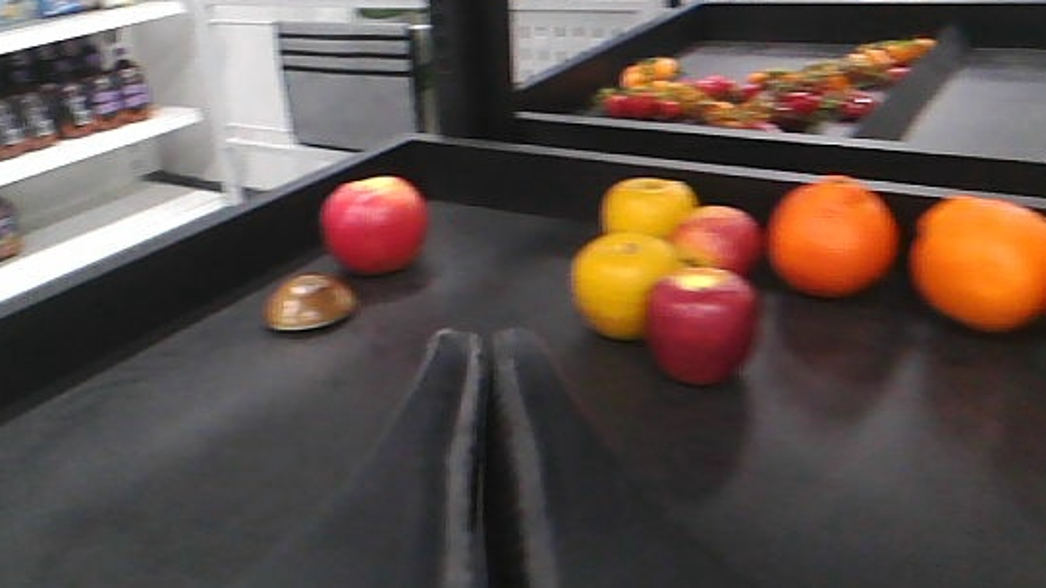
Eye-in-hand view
- width across the orange seen at (832, 234): 9 centimeters.
- distance between the dark red apple seen at (722, 238) and the orange seen at (832, 234): 8 centimeters.
- the dark red apple seen at (722, 238) depth value: 77 centimeters.
